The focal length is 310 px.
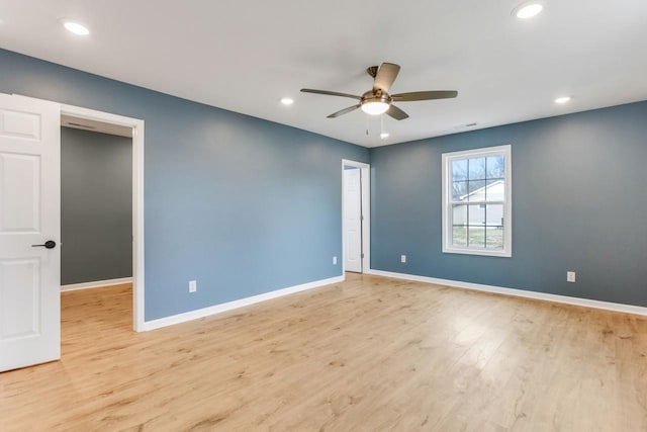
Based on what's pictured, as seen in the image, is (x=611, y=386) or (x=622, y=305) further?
(x=622, y=305)

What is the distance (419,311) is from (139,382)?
305 cm

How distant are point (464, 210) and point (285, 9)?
4359 mm

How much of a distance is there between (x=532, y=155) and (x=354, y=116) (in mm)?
2668

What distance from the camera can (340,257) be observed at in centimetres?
571

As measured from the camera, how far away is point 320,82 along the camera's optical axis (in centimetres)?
317

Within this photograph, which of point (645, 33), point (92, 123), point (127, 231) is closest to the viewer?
point (645, 33)

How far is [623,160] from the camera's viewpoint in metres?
3.90

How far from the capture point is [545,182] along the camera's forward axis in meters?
4.41

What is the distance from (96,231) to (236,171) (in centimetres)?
302

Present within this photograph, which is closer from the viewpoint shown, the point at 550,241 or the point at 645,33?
the point at 645,33

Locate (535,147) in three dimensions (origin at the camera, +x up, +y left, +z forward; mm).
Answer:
(995, -3067, 4484)

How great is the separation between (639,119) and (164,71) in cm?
546

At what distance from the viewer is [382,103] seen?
2.64 metres

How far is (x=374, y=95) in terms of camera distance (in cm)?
262

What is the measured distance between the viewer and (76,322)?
3.56 metres

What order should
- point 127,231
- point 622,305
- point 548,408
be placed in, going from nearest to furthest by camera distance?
1. point 548,408
2. point 622,305
3. point 127,231

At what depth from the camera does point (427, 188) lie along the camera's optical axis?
5.59 metres

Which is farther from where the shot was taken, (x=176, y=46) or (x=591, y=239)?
(x=591, y=239)

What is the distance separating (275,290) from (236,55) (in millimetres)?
3157

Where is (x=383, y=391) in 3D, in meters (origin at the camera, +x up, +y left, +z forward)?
(-1.22, -0.42, 2.16)

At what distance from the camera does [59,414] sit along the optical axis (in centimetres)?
191

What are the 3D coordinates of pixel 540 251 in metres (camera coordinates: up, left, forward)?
(-0.51, -3.12, 4.46)
